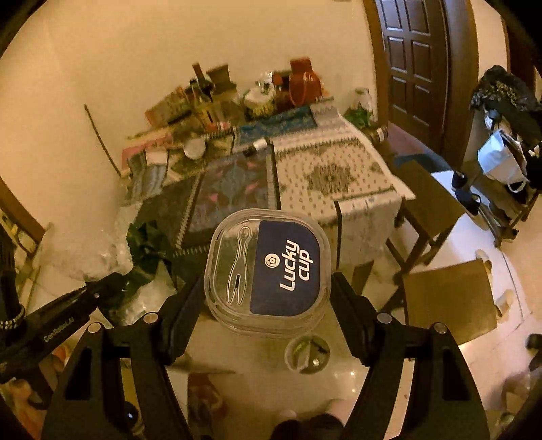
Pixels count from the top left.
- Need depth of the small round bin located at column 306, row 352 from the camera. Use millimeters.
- 704 millimeters
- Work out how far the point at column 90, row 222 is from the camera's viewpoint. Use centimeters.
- 76.9 centimeters
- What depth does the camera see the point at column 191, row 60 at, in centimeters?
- 64.7 centimeters
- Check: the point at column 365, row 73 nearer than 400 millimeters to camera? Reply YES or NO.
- NO
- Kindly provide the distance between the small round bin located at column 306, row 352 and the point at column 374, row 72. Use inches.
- 50.2 inches
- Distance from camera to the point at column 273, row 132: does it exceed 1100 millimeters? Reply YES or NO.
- NO
